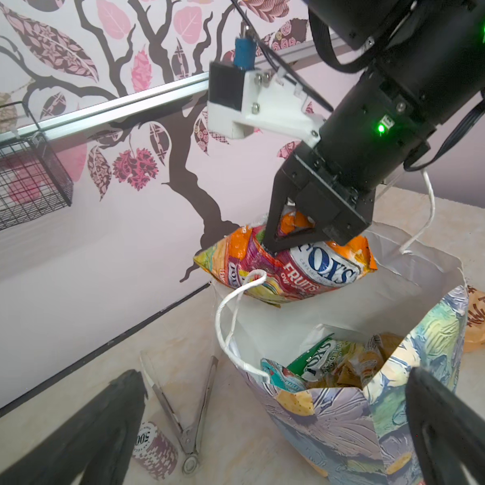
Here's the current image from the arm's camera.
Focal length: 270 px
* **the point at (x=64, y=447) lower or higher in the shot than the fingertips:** Lower
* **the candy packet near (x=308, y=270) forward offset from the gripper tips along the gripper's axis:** 0.14 m
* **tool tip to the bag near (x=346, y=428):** 0.13 m
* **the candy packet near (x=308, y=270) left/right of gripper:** Right
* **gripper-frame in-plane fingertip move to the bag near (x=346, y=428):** Right by 0.05 m; down by 0.11 m
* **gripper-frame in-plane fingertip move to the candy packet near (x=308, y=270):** Right by 0.04 m; down by 0.05 m
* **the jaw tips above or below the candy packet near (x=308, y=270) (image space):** Below
